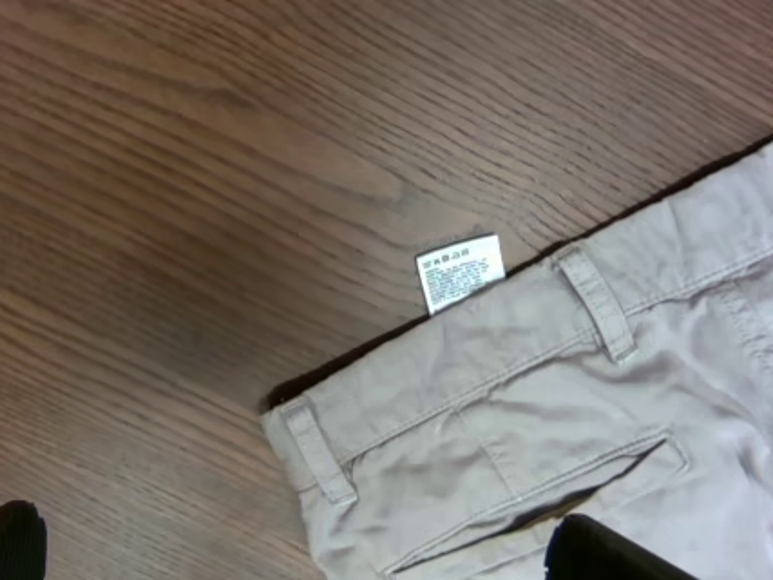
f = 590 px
The along-axis distance from the fingertips to the small white label works out to seventeen centimetres.
The left/right gap between the gripper fingers and the beige shorts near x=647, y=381 measures sixteen centimetres right.
Only counting the approach direction, the beige shorts are forward of the fingertip plane by sixteen centimetres.
To center on the small white label, the arm must translate right.
